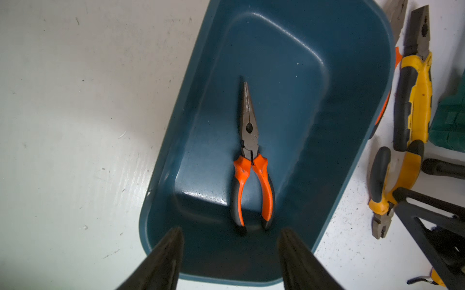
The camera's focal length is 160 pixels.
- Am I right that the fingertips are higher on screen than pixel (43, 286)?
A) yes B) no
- A)
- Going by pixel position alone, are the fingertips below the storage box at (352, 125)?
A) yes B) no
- A)
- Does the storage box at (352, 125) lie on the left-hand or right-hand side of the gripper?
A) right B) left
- A)
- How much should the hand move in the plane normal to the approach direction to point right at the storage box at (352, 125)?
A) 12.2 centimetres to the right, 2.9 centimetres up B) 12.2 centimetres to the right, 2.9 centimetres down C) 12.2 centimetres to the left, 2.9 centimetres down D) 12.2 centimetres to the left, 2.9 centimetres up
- A)
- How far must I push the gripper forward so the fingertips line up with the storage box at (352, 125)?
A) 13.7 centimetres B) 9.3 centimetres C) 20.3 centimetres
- B)
